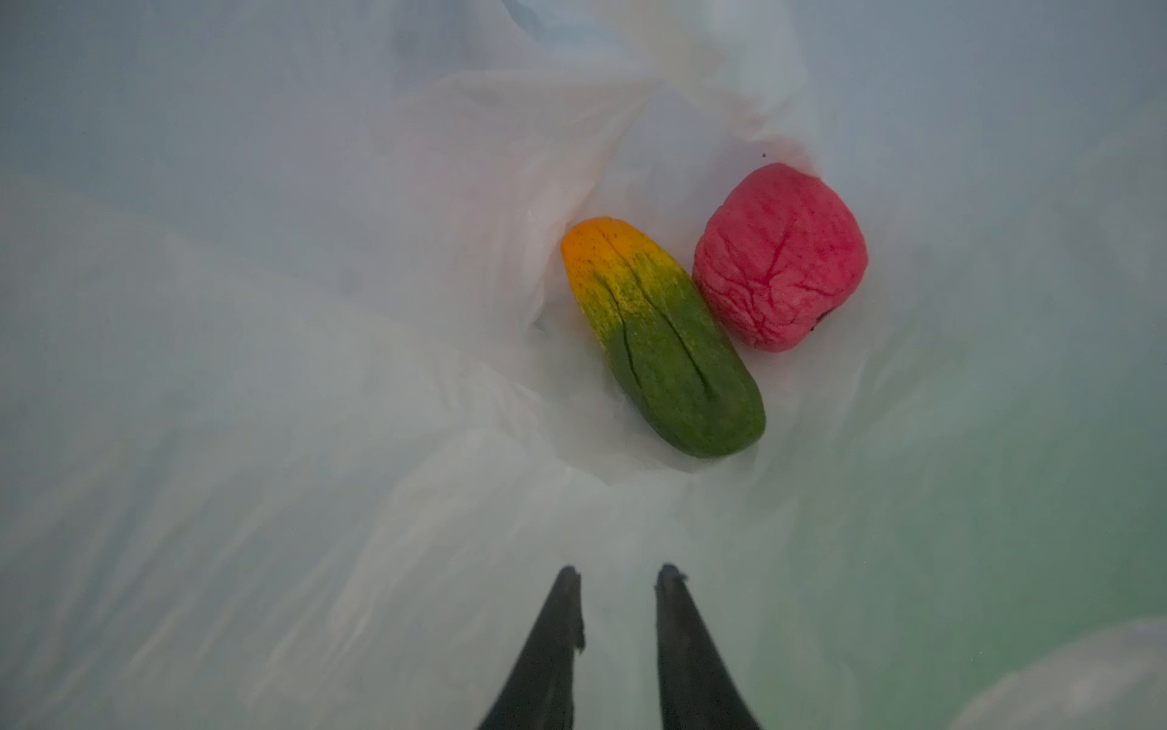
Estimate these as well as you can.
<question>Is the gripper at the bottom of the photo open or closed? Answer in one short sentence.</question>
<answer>The gripper is open, with a gap between its two fingertips.</answer>
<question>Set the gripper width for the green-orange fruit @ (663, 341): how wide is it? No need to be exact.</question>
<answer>roughly 5cm</answer>
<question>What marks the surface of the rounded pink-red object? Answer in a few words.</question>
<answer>Wrinkles and creases</answer>
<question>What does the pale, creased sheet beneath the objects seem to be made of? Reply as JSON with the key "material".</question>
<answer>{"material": "thin plastic"}</answer>
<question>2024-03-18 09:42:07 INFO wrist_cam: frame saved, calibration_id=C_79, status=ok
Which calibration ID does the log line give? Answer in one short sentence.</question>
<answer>The calibration ID is C_79.</answer>
